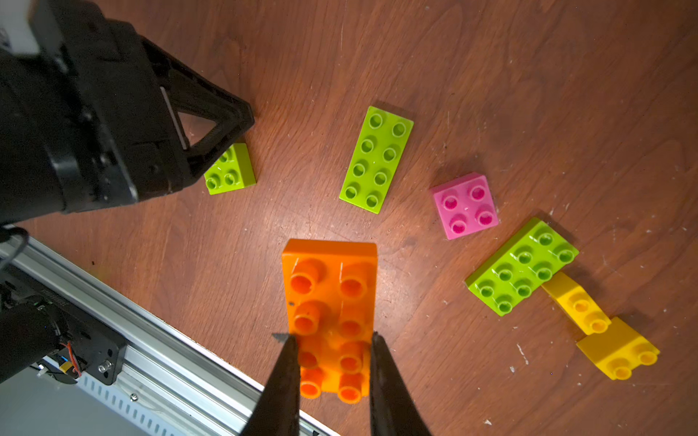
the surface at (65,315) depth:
27.9 centimetres
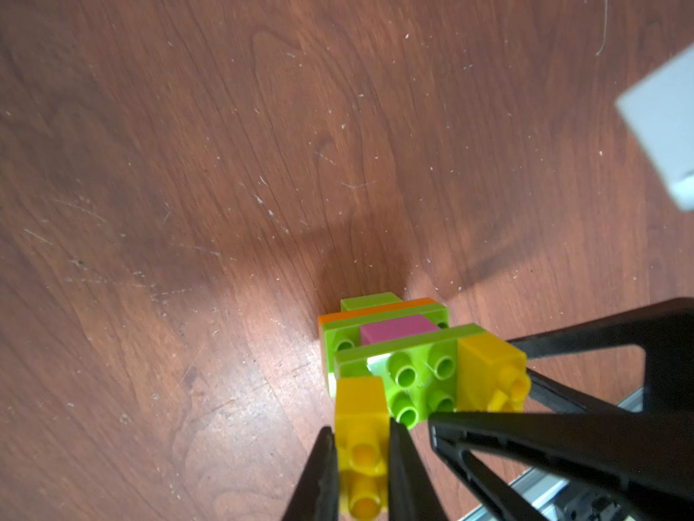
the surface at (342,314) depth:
15.3 centimetres
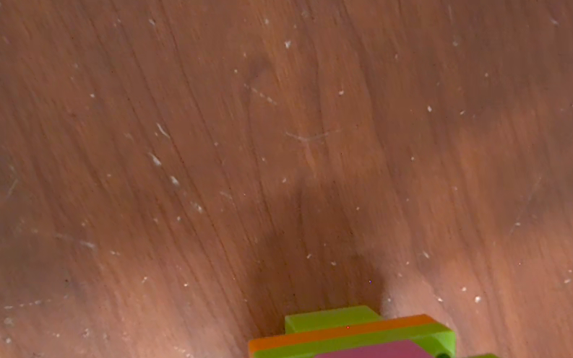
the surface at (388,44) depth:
18.0 centimetres
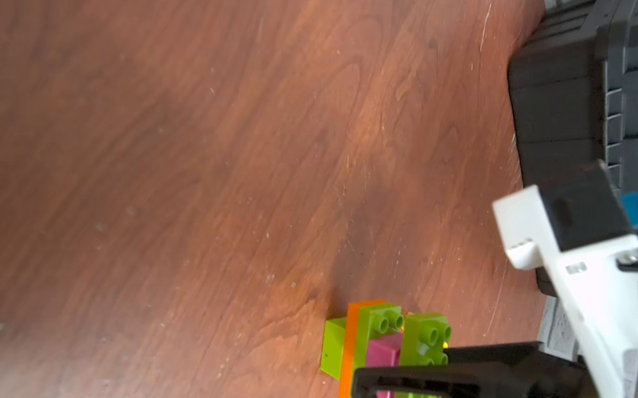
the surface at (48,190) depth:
13.2 centimetres
